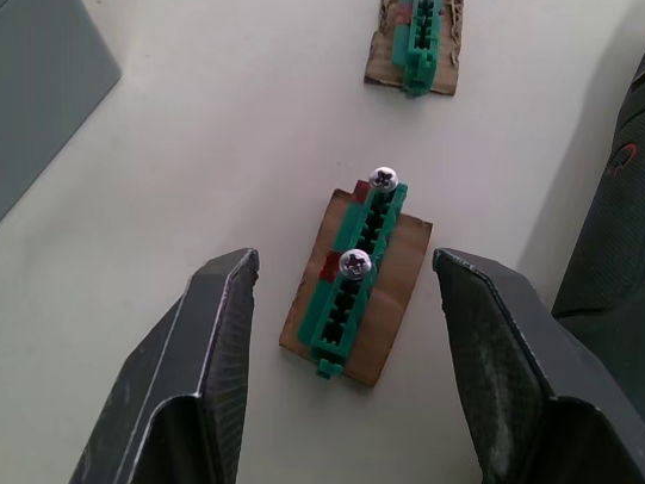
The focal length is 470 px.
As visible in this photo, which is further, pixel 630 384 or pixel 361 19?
pixel 361 19

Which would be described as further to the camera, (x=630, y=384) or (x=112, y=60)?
(x=112, y=60)

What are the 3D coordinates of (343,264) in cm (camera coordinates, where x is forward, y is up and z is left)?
(10.2, -0.5, -0.5)

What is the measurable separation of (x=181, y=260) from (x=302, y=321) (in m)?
0.036

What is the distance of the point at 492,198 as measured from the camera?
11.8 centimetres

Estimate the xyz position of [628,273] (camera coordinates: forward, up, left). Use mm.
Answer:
(88, -6, -58)

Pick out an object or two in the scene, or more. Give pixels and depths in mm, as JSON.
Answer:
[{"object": "small green strip", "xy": [359, 296], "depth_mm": 101}]

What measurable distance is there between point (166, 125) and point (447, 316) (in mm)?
94

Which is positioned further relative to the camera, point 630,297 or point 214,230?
point 214,230

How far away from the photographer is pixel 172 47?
142 millimetres

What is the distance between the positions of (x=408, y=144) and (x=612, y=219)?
52mm

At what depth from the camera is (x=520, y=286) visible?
0.241ft

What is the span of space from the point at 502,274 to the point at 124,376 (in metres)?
0.059

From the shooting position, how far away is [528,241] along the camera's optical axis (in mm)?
113

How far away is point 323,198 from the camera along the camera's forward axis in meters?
0.122

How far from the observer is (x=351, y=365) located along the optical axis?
10.3 centimetres

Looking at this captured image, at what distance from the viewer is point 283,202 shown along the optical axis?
12.2 cm

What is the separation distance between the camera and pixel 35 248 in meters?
0.121
